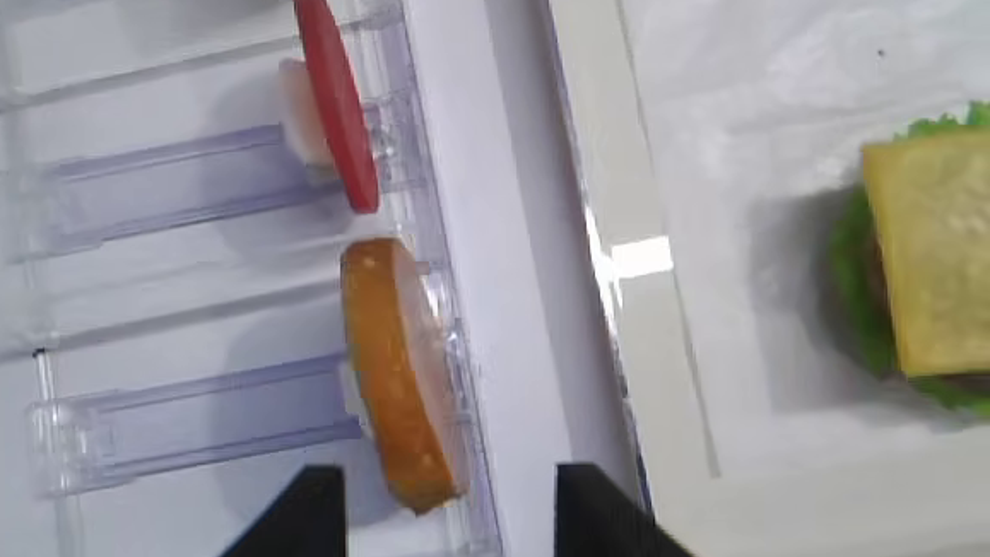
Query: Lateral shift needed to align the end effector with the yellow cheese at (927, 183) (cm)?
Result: 16.3 cm right.
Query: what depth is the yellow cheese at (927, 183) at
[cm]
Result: Around 28.5 cm.
